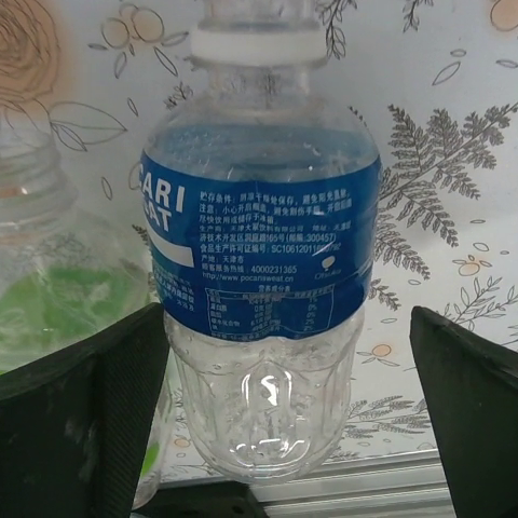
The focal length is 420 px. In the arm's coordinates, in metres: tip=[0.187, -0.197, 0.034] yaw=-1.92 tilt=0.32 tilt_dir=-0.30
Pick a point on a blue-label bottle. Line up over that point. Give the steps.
Blue-label bottle: at (262, 248)
Spot straight below the gripper: (288, 313)
Error right in the image ~ -0.004 m
Error up in the image ~ 0.047 m
Image right, in the arm's axes = (cos(yaw), sin(yaw)) = (cos(-1.92), sin(-1.92)) = (-0.342, -0.940)
Image up, in the arm's axes = (-sin(yaw), cos(yaw)) = (0.940, -0.342)
Move = error right * image right + error up * image up = -0.004 * (-0.342, -0.940) + 0.047 * (0.940, -0.342) = (0.046, -0.012) m
New position = tip + move = (0.187, -0.197) + (0.046, -0.012) = (0.233, -0.209) m
Distance to move = sqrt(0.046**2 + (-0.012)**2) = 0.048 m
Already lined up (within 0.02 m)? 0.048 >= 0.02, so no
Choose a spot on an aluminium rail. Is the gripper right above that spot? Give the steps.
Aluminium rail: at (376, 486)
Spot straight below the gripper: (288, 313)
Error right in the image ~ 0.055 m
Error up in the image ~ -0.175 m
Image right, in the arm's axes = (cos(yaw), sin(yaw)) = (cos(-1.92), sin(-1.92)) = (-0.342, -0.940)
Image up, in the arm's axes = (-sin(yaw), cos(yaw)) = (0.940, -0.342)
Move = error right * image right + error up * image up = 0.055 * (-0.342, -0.940) + (-0.175) * (0.940, -0.342) = (-0.183, 0.008) m
New position = tip + move = (0.187, -0.197) + (-0.183, 0.008) = (0.004, -0.189) m
Distance to move = sqrt((-0.183)**2 + 0.008**2) = 0.183 m
Lined up (within 0.02 m)? 0.183 >= 0.02, so no
